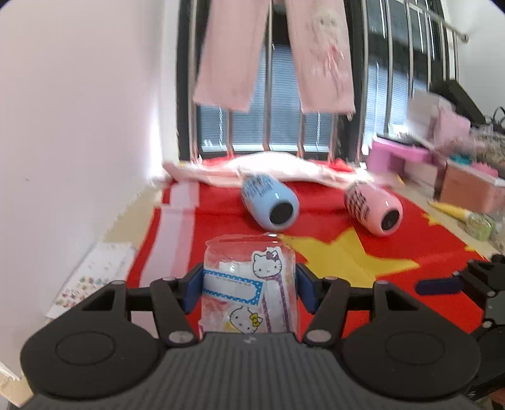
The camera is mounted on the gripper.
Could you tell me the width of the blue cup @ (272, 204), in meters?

0.077 m

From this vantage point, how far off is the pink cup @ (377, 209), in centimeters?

36.7 cm

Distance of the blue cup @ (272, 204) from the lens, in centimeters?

37.9 cm

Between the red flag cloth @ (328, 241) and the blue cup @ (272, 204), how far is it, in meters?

0.113 m

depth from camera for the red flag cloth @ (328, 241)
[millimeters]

378 mm

